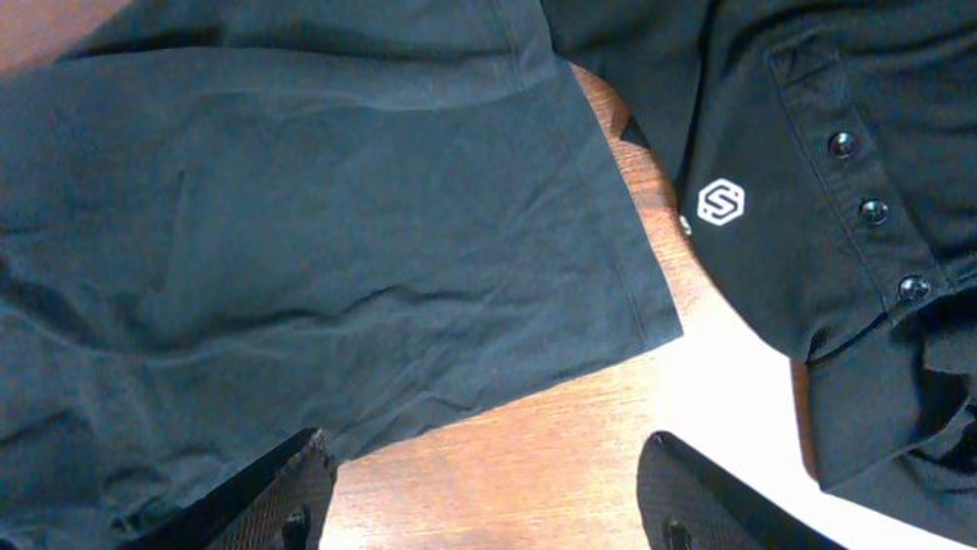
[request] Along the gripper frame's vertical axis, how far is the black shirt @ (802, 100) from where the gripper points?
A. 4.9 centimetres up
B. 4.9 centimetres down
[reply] A. 4.9 centimetres up
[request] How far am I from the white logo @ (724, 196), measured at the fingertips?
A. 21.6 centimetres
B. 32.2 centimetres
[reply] A. 21.6 centimetres
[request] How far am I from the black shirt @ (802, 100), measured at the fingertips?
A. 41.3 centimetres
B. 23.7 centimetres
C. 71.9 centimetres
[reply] B. 23.7 centimetres
